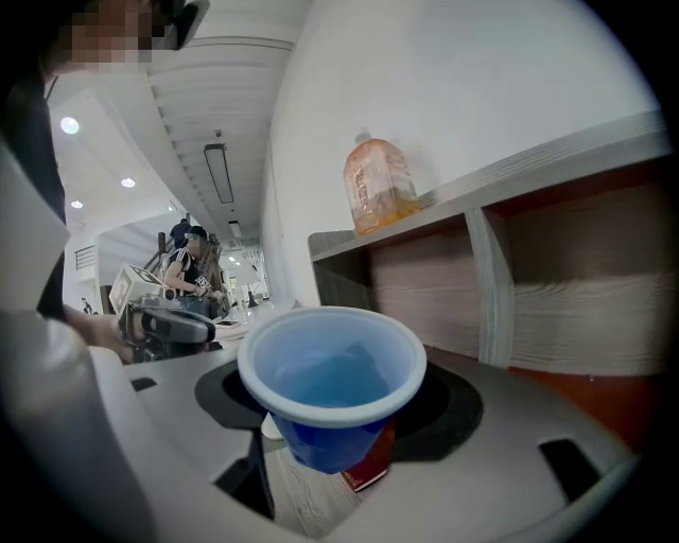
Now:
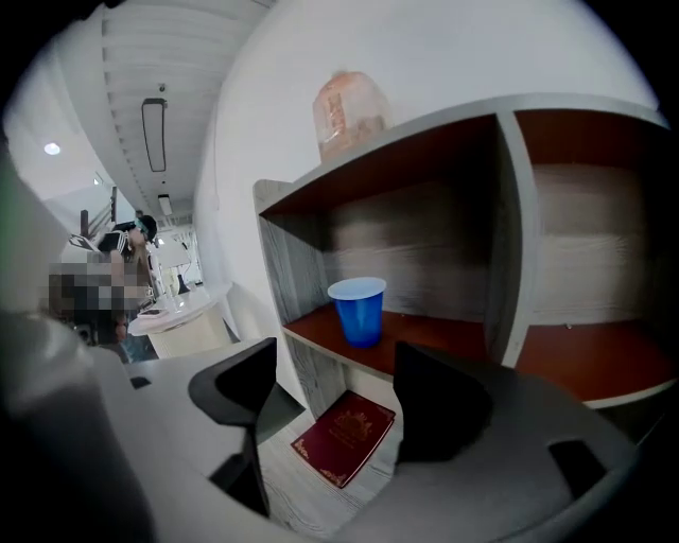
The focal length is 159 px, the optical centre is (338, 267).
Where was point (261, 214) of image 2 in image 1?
[315, 262]
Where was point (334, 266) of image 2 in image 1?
[376, 299]
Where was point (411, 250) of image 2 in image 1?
[437, 292]
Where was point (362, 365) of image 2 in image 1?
hidden
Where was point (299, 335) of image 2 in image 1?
hidden
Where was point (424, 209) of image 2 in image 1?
[447, 256]
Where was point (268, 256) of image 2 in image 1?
[322, 293]
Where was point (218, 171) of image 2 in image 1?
[278, 205]
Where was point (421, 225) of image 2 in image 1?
[445, 270]
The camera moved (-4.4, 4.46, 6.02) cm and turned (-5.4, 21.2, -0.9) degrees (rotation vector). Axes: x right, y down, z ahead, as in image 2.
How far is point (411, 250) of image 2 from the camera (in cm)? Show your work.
Same point in image 1: (437, 292)
Lens distortion: too large to triangulate
Depth: about 23.1 cm
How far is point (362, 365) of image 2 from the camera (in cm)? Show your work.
Same point in image 1: hidden, so can't triangulate
Depth: about 16.7 cm
